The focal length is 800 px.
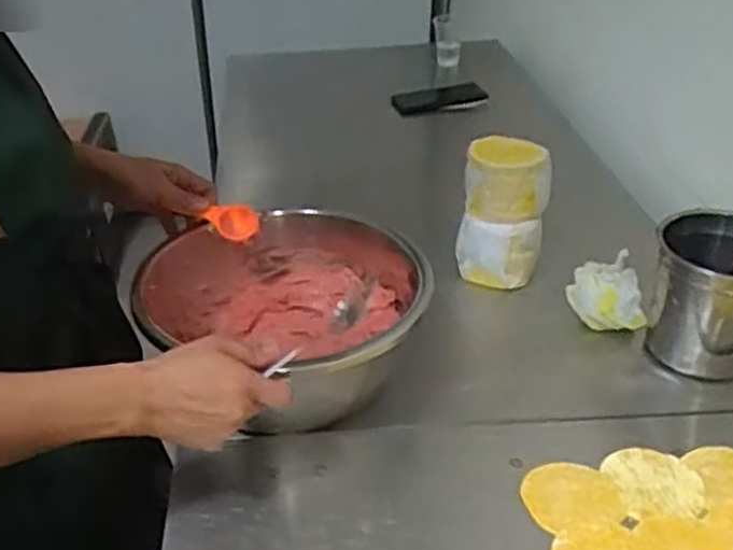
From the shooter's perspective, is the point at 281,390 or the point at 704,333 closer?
the point at 281,390

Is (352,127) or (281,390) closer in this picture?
(281,390)

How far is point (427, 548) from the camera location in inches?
26.19

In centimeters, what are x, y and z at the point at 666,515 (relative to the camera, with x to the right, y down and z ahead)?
(24.9, 20.1, 69.3)

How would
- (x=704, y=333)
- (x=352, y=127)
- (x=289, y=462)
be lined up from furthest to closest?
(x=352, y=127)
(x=704, y=333)
(x=289, y=462)

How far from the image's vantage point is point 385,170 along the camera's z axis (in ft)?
5.404

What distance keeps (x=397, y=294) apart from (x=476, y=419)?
155 millimetres

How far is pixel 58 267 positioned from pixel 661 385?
605mm

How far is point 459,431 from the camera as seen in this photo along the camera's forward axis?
2.573 ft

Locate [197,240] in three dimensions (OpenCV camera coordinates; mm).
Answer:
(-189, -39, 881)

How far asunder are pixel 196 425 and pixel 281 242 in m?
0.345

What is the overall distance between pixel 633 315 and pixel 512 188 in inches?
7.44

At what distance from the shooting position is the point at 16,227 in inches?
24.90

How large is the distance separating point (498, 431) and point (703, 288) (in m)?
0.240

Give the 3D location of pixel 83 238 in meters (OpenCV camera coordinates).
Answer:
(-0.247, -0.032, 0.677)

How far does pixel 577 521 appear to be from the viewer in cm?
69.0

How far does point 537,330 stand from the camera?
917mm

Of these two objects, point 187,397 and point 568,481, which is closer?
point 187,397

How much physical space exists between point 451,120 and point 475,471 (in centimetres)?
90.8

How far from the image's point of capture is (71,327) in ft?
2.398

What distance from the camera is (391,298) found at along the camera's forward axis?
2.827ft

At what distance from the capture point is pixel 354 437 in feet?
2.525

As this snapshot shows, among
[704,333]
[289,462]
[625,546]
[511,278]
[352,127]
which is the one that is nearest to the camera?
[625,546]
